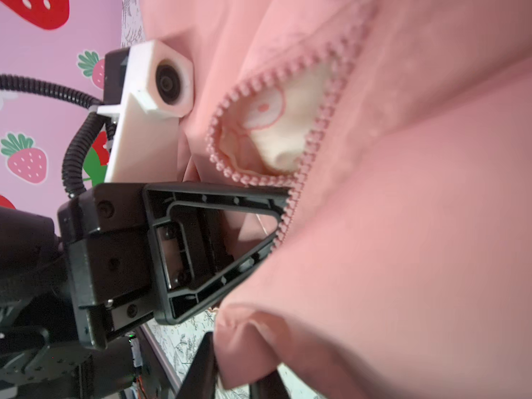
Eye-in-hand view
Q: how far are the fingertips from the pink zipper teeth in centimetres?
9.5 cm
